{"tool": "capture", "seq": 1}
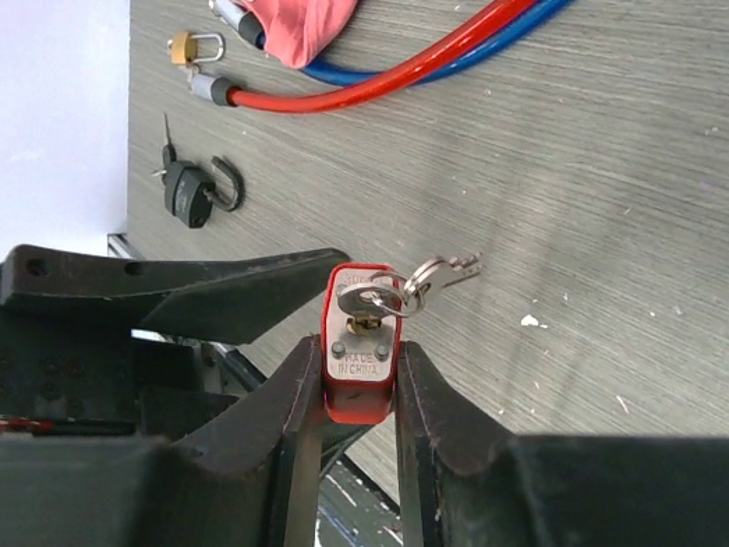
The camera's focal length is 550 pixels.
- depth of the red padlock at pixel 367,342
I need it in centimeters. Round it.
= 13
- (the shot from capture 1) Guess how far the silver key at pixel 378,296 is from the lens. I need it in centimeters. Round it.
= 13
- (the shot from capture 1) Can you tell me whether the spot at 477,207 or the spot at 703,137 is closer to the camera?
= spot at 703,137
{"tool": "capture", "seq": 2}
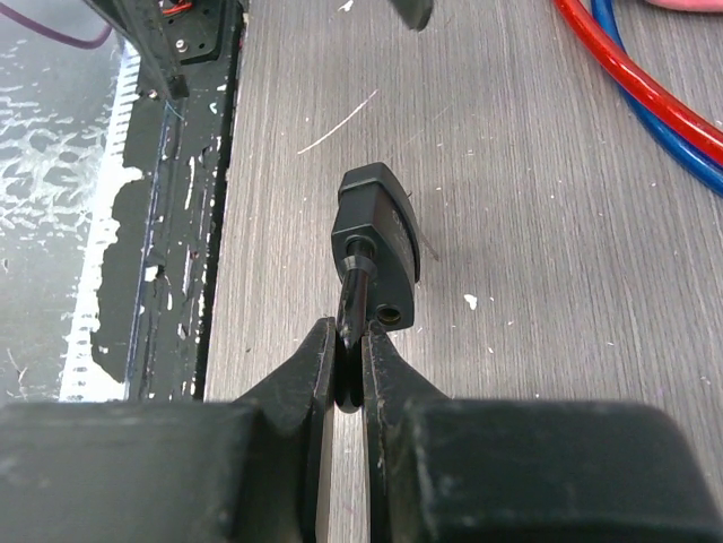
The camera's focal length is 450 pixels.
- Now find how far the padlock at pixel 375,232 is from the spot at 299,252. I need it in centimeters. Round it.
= 18
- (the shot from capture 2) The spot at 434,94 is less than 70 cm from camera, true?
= Yep
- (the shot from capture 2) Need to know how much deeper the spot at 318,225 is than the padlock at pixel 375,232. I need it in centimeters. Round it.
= 18
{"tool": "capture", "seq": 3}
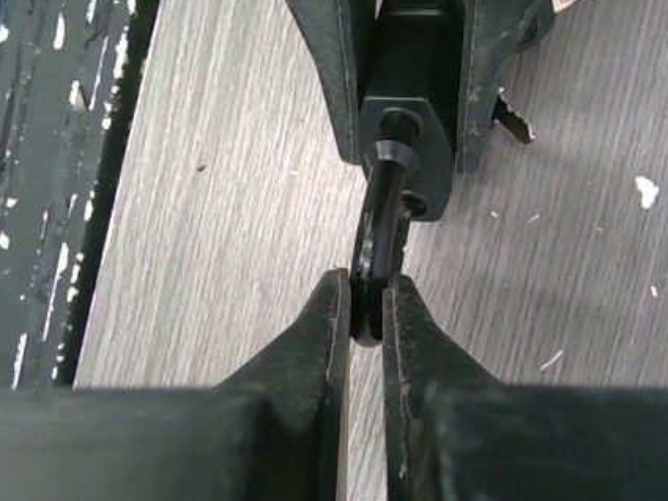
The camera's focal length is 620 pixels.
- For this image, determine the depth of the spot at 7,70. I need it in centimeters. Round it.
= 26
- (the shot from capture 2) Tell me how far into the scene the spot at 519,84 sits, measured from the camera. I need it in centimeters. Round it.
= 31
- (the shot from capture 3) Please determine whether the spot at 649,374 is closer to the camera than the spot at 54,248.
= Yep
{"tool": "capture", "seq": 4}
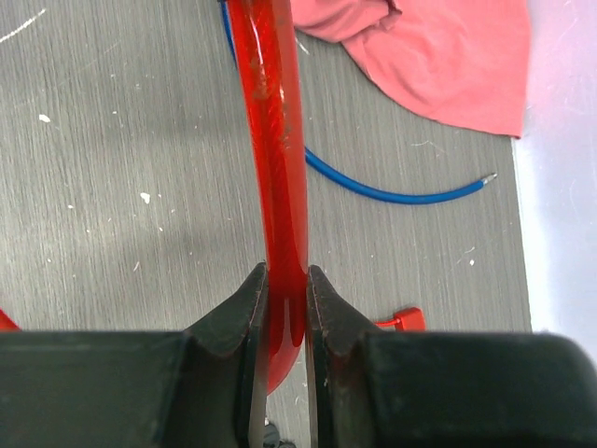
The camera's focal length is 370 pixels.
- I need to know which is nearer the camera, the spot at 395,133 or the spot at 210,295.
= spot at 210,295
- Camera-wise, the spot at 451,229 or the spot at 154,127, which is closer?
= spot at 154,127
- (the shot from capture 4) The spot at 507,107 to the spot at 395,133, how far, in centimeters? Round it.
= 20
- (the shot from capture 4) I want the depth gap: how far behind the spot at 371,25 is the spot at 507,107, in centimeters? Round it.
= 10
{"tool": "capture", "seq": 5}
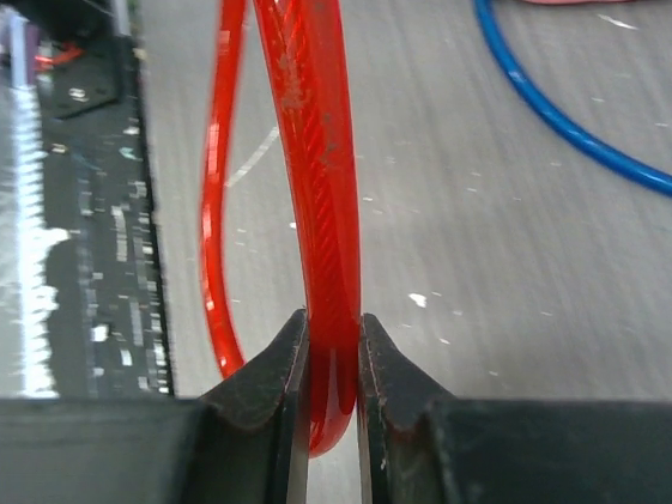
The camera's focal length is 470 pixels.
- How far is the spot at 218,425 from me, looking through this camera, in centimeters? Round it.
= 4
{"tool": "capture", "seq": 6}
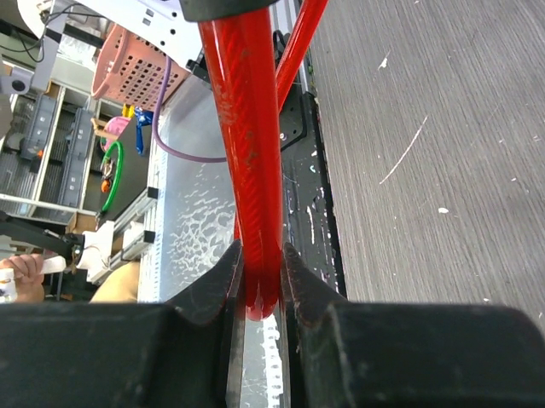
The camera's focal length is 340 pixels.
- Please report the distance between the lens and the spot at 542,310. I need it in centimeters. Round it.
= 23
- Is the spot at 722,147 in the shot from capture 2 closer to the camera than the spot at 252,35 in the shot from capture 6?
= Nope
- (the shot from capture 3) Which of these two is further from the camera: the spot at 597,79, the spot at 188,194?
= spot at 188,194
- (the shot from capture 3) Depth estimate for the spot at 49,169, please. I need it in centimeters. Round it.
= 26
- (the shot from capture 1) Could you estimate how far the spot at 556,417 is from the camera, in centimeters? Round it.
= 31
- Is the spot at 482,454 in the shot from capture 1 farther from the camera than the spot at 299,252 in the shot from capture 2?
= Nope
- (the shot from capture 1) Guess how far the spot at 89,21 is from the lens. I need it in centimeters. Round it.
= 66
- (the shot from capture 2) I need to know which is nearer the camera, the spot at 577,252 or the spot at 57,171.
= spot at 577,252
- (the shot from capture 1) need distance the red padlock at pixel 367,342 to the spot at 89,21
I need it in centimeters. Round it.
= 71
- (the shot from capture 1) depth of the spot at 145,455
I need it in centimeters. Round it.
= 4
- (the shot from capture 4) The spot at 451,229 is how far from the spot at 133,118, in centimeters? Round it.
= 40
